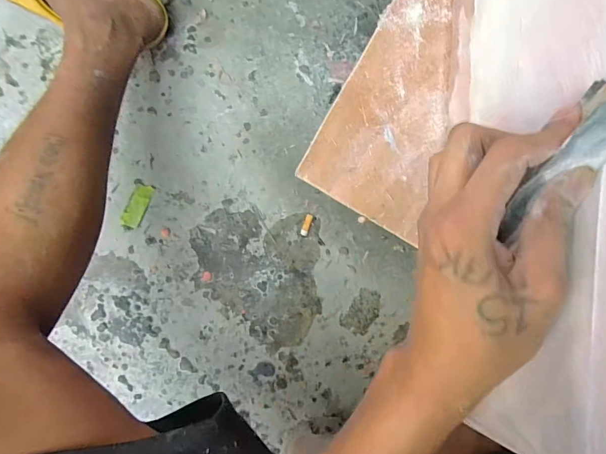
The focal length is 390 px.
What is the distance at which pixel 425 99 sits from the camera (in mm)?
330

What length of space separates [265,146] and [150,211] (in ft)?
0.627

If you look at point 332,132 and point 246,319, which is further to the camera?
point 246,319

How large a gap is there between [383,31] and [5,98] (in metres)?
0.530

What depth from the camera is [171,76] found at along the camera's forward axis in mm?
565

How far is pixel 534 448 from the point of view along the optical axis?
0.223 meters

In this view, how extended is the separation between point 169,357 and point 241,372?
105 millimetres

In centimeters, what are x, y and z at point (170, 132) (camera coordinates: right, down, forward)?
(-19.1, -13.7, 56.6)

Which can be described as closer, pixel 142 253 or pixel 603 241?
pixel 603 241

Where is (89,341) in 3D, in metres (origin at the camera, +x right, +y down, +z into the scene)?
(-0.299, 0.160, 0.553)

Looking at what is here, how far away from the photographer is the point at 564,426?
8.18 inches

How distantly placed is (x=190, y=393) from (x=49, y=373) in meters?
0.295

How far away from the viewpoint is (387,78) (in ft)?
1.073

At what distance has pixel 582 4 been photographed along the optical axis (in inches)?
8.42

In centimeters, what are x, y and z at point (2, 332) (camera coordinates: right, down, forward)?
(-22.5, 7.9, 29.6)

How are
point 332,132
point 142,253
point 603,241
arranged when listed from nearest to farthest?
point 603,241, point 332,132, point 142,253

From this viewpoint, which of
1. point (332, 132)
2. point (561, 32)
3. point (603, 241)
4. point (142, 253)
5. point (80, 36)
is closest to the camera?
point (603, 241)

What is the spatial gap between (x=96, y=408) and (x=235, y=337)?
267mm

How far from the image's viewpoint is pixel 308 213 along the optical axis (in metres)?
0.583

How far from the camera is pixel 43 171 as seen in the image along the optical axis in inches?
14.20

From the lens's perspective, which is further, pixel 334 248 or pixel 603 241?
pixel 334 248

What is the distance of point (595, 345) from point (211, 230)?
18.44 inches

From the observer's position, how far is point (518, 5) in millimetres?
252
